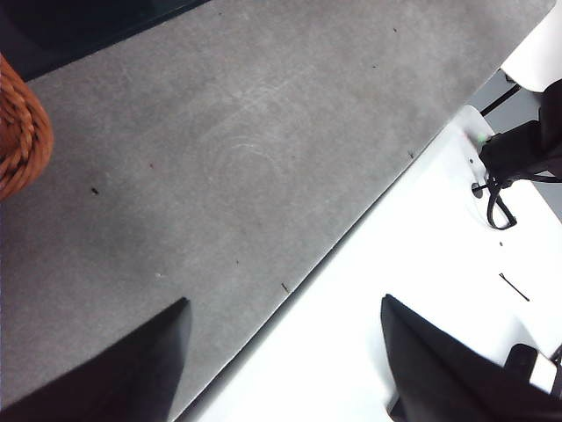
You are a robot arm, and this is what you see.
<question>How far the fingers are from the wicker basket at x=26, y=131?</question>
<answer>roughly 17.5 centimeters</answer>
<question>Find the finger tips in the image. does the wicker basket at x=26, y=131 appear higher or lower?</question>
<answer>higher</answer>
